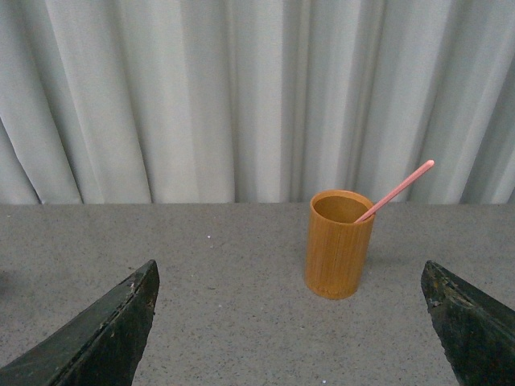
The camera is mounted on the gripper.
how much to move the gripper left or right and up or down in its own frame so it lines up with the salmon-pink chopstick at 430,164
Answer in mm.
Right by 168 mm; down by 65 mm
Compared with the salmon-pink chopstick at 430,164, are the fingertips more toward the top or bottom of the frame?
Bottom
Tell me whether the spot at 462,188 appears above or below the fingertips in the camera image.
Above
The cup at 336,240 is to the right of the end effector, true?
Yep
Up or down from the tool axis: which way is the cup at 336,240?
Down
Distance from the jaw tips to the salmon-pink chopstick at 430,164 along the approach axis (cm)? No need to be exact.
About 22 cm
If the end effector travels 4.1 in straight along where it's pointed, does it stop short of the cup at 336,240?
Yep
